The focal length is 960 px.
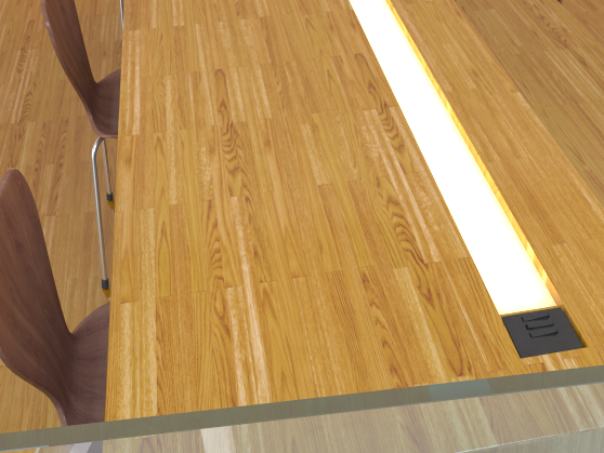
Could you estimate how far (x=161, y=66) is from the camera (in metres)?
2.02

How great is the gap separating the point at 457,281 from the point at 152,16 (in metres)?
1.20

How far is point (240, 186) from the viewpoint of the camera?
1609 millimetres

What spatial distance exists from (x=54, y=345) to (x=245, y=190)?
0.38m

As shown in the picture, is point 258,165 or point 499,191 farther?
point 258,165

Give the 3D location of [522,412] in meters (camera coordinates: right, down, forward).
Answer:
(0.22, 0.19, 0.95)

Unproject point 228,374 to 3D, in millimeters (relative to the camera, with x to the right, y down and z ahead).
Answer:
(-92, 189, 1235)

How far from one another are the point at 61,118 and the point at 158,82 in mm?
1330

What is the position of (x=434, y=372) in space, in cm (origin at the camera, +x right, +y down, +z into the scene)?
(17, 18, 120)

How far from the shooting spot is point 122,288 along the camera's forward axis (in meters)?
1.41

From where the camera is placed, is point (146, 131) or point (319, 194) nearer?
point (319, 194)

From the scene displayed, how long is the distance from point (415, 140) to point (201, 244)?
1.48 feet

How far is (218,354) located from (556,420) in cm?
48

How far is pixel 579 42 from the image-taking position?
2.72 meters

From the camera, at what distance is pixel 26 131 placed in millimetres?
3135

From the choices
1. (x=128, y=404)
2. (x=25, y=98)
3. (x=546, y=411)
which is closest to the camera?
(x=546, y=411)

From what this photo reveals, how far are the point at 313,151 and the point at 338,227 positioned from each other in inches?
9.5

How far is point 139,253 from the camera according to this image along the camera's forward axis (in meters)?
1.47

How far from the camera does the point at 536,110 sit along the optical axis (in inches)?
94.4

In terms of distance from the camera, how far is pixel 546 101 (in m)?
2.44

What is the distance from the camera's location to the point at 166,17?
2.24 m

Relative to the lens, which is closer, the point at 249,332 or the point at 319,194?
the point at 249,332

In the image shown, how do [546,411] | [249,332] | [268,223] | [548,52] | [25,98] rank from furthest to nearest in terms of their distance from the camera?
[25,98], [548,52], [268,223], [249,332], [546,411]
